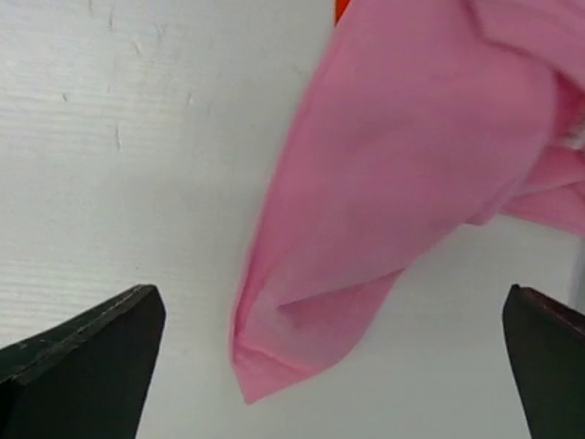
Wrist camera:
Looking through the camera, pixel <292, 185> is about 28.0 cm away.
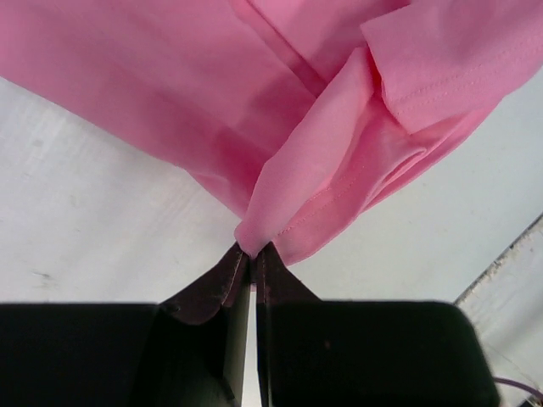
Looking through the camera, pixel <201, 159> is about 20.1 cm away.
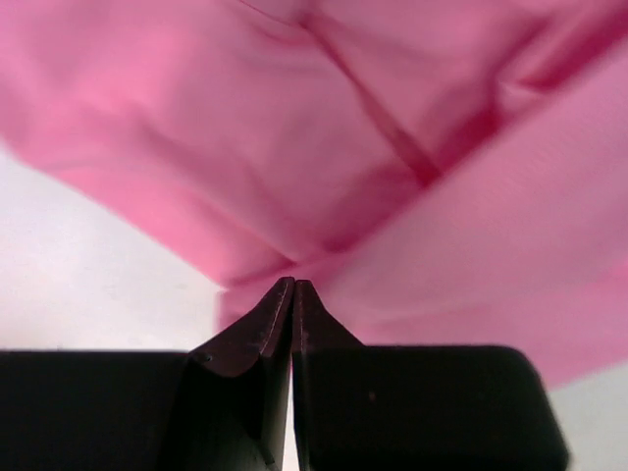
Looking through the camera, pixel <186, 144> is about 14.0 cm away.
